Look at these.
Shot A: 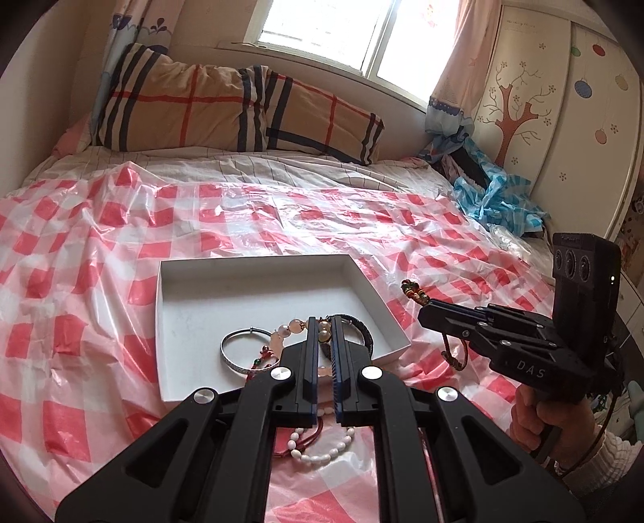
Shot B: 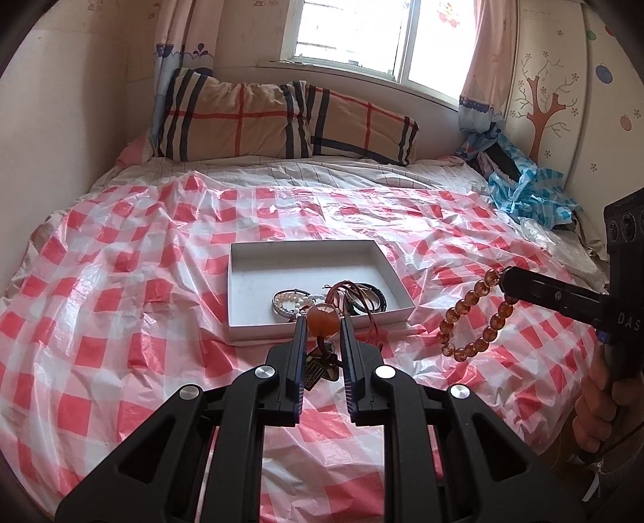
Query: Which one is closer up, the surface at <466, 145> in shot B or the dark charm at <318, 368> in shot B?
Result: the dark charm at <318, 368> in shot B
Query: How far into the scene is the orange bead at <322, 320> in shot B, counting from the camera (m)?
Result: 0.119 metres
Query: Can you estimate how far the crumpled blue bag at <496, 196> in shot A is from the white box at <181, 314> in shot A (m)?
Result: 1.227 metres
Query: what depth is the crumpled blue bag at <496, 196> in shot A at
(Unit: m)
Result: 0.907 metres
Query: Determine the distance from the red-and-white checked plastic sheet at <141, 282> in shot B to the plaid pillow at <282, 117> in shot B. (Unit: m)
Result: 0.806 metres
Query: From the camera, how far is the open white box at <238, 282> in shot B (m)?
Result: 0.406 metres
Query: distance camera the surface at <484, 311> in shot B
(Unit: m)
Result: 0.402 metres
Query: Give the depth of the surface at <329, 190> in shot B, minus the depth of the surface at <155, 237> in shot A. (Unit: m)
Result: 0.397 metres
